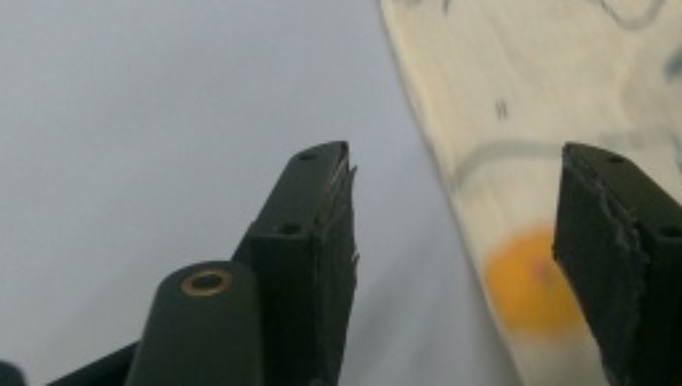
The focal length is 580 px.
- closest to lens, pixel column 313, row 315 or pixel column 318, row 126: Pixel column 313, row 315.
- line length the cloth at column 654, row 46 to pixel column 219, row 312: 6 inches.
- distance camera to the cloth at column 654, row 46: 7 inches.
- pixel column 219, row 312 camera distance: 3 inches.
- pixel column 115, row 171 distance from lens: 6 inches.
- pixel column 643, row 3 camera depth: 7 inches.
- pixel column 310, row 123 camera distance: 7 inches.
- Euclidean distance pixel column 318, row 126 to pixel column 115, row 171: 2 inches.
